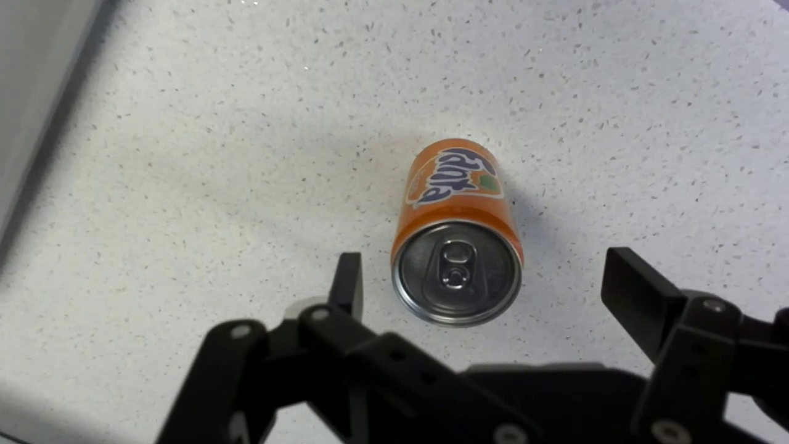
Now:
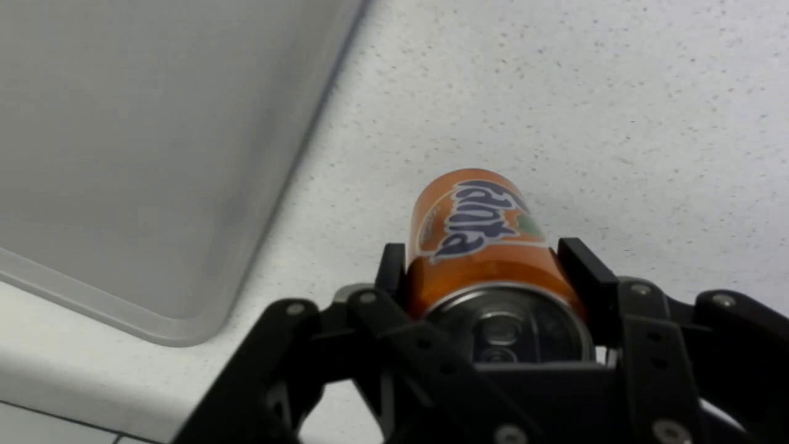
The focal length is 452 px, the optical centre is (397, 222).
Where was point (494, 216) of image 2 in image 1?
moved
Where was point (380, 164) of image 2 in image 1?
[177, 110]
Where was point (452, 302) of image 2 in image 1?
moved
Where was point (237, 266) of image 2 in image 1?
[2, 202]
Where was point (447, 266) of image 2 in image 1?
moved
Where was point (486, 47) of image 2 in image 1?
out of view
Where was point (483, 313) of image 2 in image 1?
moved
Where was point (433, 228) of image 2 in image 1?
moved
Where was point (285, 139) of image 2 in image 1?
[52, 53]
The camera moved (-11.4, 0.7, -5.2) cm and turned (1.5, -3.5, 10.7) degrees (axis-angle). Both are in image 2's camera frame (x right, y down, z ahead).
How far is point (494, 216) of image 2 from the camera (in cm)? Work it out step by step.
Same point in image 1: it moved, so can't triangulate
Depth by eye ≈ 15.1 cm
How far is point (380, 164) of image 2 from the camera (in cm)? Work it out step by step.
Same point in image 1: (177, 110)
Lens distortion: small
Without the rotation = (177, 110) rotated by (-1.5, 3.5, -10.7) degrees = (196, 164)
Shift in x = 196 - 380 = -184 px
Pixels from centre = 196 - 397 = -201 px
Depth = (focal length · move right - pixels from centre · move ahead) / shift = (452 · (-11.4) - (-201) · (-5.2)) / (-184) = (-5152.8 - 1045.2) / (-184) = -6198 / (-184) = 33.7 cm
